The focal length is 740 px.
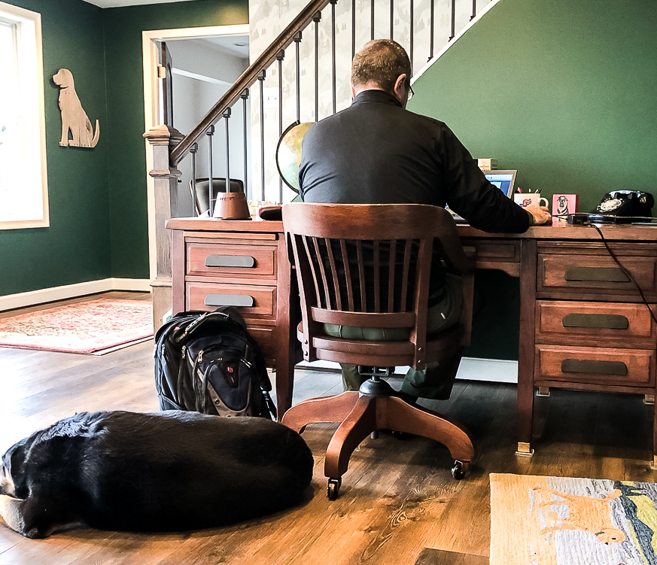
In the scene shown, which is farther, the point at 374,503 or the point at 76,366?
the point at 76,366

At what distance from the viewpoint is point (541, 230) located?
7.56 ft

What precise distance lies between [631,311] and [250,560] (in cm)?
136

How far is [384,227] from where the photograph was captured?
194 cm

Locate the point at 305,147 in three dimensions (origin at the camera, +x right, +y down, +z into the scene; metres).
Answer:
(-0.07, -0.42, 2.28)

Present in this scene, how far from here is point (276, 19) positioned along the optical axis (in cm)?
397

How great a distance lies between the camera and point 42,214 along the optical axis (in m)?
5.98

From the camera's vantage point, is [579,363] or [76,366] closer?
[579,363]

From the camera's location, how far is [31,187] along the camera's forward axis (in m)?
5.95

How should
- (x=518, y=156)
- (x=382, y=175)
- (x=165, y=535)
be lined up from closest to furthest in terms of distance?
(x=165, y=535) < (x=382, y=175) < (x=518, y=156)

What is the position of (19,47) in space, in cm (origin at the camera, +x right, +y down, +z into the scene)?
(-242, -184, 581)

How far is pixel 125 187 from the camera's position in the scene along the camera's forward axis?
6.72 metres

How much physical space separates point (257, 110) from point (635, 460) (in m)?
2.60

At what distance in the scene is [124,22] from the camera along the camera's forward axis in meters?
6.57

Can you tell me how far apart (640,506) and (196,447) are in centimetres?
115

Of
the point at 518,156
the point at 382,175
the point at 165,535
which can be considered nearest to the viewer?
the point at 165,535

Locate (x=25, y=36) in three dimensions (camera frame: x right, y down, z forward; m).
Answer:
(-2.37, -1.92, 5.80)

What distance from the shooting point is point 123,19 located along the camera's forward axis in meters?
6.57

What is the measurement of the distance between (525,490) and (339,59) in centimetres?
255

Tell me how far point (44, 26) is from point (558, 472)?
213 inches

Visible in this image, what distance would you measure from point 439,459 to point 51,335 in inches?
117

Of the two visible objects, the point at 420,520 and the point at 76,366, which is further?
the point at 76,366

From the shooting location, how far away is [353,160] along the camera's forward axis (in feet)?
7.01
